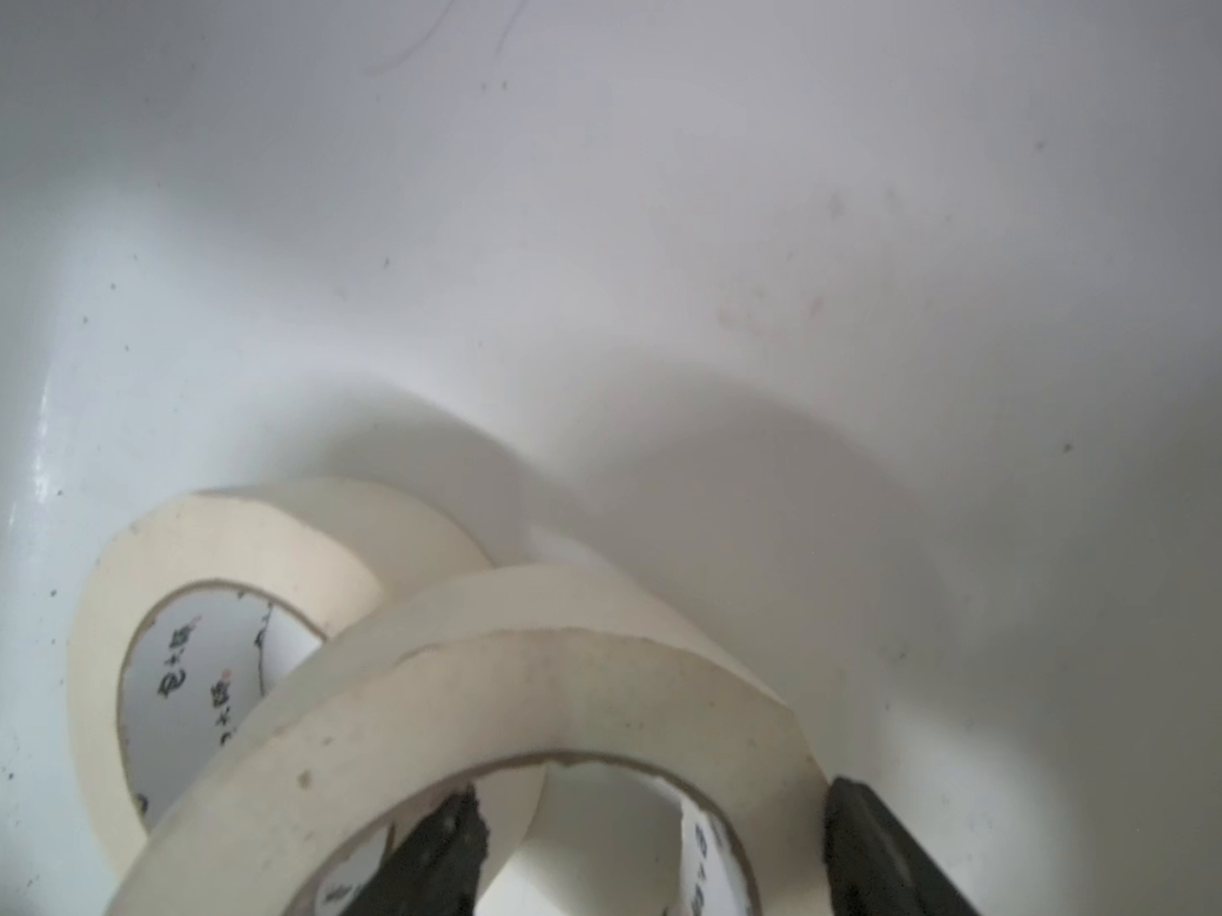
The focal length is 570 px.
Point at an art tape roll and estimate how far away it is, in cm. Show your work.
Location: (181, 663)
Edges: (71, 745), (381, 485)
Span in pixels = sqrt((381 - 71)^2 + (745 - 485)^2) = 405 px
Physical span: about 9.7 cm
Depth = focal length * physical span / span in pixels = 570 * 9.7 / 405 = 13.7 cm
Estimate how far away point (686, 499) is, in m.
0.130
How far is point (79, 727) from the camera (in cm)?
13.9
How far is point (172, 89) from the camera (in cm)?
15.3
